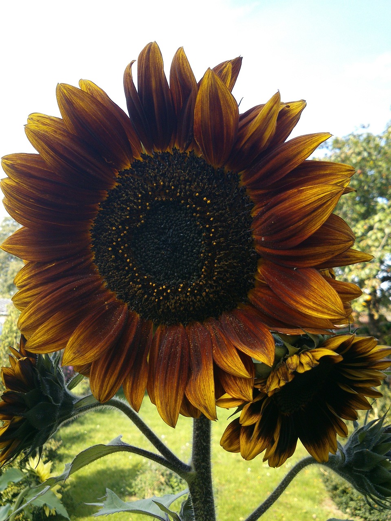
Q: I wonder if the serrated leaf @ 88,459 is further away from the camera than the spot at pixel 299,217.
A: yes
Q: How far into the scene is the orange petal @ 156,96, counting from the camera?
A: Approximately 27.0 centimeters.
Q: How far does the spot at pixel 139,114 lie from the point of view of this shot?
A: Approximately 27.6 centimeters.
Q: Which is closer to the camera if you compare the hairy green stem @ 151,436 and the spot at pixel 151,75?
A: The spot at pixel 151,75, it seems.
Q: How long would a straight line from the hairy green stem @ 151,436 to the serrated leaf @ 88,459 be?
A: Roughly 3.8 centimeters in a straight line.
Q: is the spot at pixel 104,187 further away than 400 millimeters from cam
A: no
